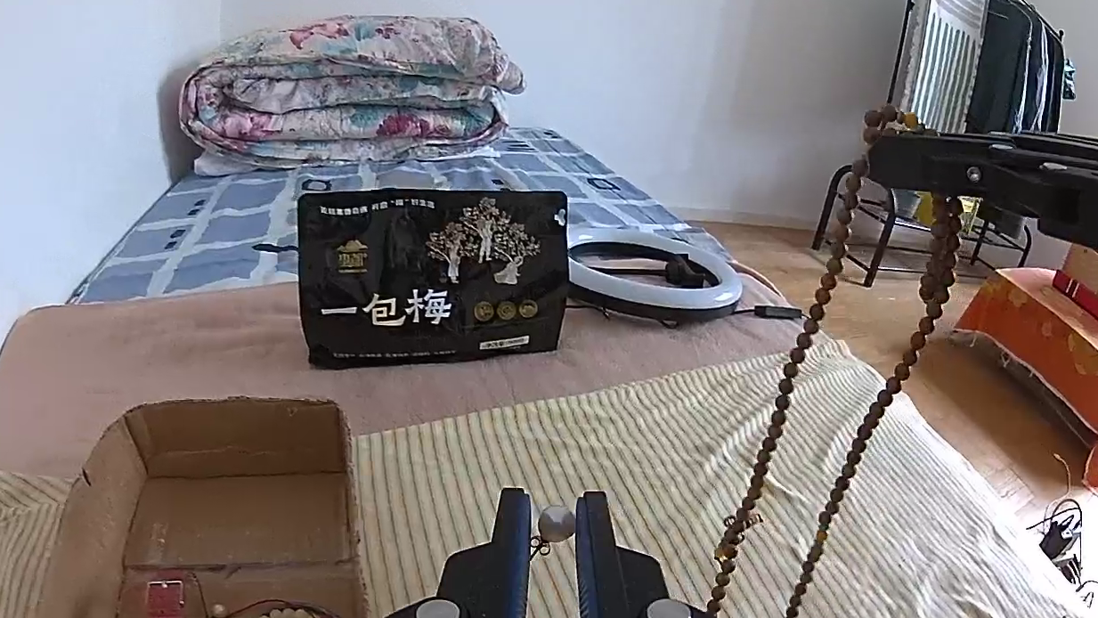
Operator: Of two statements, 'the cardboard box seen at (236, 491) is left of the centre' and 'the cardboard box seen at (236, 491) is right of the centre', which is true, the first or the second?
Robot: The first
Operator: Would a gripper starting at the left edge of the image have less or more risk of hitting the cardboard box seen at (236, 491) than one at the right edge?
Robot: More
